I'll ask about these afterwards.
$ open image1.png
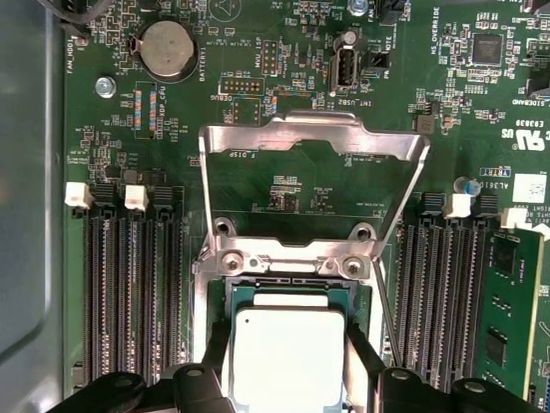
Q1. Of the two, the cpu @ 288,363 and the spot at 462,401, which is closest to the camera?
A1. the spot at 462,401

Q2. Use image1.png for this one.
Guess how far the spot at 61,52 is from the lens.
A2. 14.8 cm

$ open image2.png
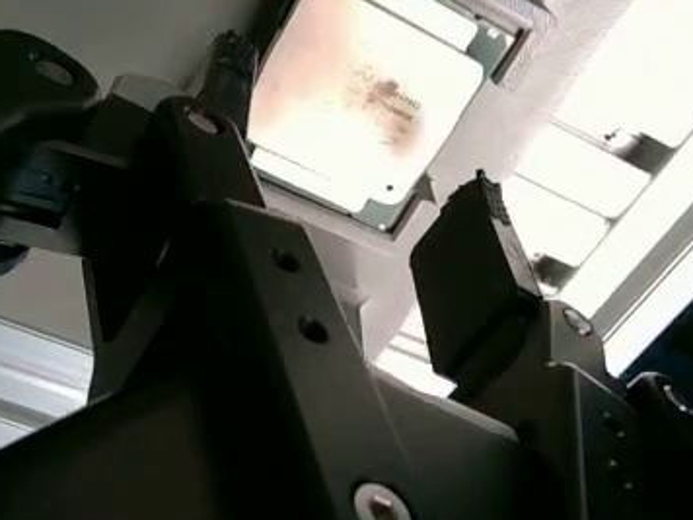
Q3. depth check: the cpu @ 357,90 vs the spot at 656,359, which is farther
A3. the spot at 656,359

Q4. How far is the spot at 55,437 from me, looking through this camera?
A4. 6.9 cm

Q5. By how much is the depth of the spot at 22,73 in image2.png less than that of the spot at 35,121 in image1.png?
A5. 3.4 cm

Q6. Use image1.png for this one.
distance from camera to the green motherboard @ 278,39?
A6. 15.3 cm

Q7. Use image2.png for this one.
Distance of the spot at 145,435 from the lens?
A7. 7.4 cm

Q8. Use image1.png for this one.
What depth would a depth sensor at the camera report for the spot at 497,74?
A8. 15.7 cm

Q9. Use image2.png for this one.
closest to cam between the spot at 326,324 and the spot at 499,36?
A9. the spot at 326,324

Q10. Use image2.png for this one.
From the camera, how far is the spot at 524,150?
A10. 19.7 cm

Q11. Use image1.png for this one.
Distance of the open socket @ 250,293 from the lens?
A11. 15.5 cm

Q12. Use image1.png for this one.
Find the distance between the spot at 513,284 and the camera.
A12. 14.2 cm

